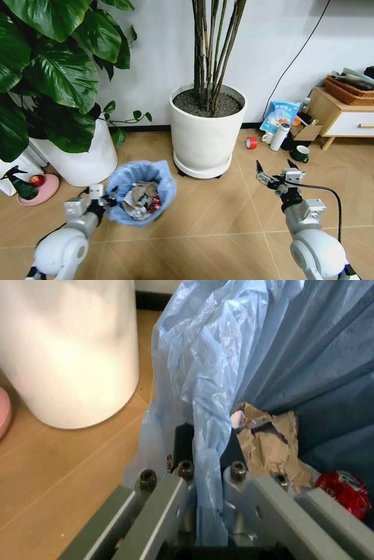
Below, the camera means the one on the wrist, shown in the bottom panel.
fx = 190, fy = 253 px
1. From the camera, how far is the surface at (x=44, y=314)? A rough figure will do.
Close to 32 cm.
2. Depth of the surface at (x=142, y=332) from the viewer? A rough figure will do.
Roughly 76 cm.
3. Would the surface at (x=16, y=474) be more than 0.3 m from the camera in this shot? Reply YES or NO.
YES
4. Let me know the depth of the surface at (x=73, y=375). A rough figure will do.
The surface at (x=73, y=375) sits about 41 cm away.
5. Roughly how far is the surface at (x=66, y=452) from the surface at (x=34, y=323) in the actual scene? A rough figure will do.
Roughly 25 cm.
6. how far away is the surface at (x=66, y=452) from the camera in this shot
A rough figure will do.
Somewhere near 48 cm.
